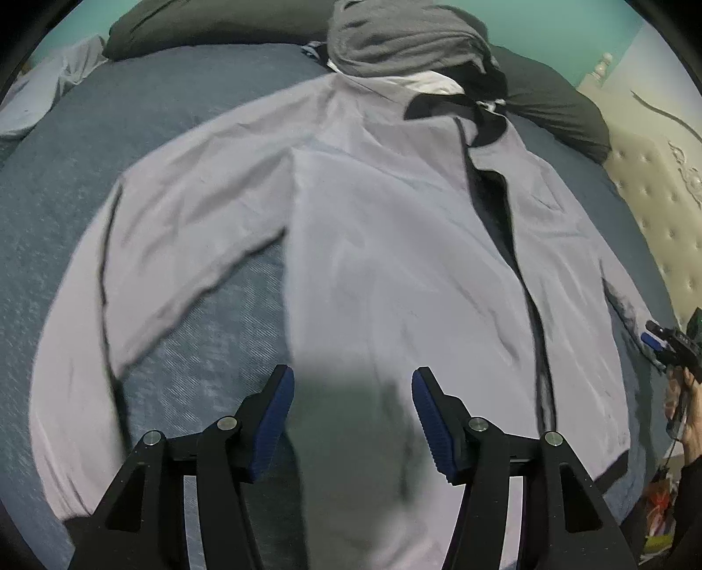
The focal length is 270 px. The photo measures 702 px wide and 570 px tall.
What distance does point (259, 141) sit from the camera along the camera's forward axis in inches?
9.09

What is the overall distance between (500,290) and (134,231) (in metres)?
0.348

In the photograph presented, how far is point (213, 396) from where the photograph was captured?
0.159 m

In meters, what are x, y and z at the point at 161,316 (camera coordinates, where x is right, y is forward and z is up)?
(-0.138, 0.162, -0.016)

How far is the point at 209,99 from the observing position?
0.300 m

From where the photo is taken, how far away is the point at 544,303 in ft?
0.863

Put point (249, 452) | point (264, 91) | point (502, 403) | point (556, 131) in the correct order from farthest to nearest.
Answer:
point (556, 131) → point (264, 91) → point (502, 403) → point (249, 452)

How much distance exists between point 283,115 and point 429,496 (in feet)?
1.293

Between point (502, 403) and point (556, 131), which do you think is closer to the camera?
point (502, 403)

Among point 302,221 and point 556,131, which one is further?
point 556,131

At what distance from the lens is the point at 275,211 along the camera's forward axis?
0.707ft

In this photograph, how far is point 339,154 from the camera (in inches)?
9.61

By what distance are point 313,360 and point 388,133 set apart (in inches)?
11.27

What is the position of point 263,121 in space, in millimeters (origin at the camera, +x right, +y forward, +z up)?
(-96, 243, 192)

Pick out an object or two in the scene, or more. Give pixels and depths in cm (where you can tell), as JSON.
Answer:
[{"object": "blue-grey bedspread", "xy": [66, 197]}, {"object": "dark grey hood", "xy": [404, 39]}, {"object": "pale lilac-grey jacket", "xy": [395, 262], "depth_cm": 21.9}, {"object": "dark pillow", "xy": [197, 22]}, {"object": "tufted cream headboard", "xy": [649, 175]}]

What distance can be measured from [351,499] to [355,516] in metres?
0.015

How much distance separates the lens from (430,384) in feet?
0.329

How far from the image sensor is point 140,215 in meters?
0.174
